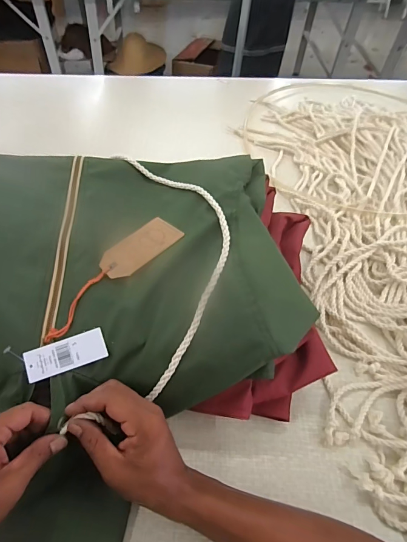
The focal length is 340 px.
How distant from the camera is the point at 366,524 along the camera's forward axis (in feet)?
1.142

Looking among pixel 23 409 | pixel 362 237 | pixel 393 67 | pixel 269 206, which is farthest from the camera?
pixel 393 67

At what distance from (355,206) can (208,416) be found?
0.459 meters

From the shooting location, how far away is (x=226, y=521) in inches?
11.45

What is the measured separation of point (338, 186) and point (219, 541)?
2.064 feet

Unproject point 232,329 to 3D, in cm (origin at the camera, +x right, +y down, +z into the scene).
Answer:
(2.6, 5.8, 33.9)

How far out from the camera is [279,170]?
0.745 m

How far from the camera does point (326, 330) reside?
1.592ft

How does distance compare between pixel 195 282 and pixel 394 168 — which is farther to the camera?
pixel 394 168

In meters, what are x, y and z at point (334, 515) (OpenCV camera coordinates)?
(0.130, 0.247, 0.347)

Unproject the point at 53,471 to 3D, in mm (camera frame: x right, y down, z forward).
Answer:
(-150, 201, 319)

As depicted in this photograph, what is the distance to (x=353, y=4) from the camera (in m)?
2.006

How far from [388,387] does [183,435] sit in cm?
25.7

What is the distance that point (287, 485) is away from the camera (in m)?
0.360

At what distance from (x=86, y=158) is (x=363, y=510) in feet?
1.764

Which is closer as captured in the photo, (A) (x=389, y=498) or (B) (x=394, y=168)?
(A) (x=389, y=498)

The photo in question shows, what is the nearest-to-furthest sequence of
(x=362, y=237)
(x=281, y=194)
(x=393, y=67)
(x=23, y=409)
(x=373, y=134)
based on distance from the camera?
(x=23, y=409) < (x=362, y=237) < (x=281, y=194) < (x=373, y=134) < (x=393, y=67)

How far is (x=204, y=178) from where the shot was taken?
45.6 cm

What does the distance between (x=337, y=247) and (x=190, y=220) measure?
286mm

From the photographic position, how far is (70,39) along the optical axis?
215.2cm

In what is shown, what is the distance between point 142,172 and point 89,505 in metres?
0.410

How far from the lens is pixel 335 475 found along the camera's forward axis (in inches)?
14.69

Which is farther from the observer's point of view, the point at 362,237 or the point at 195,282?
the point at 362,237
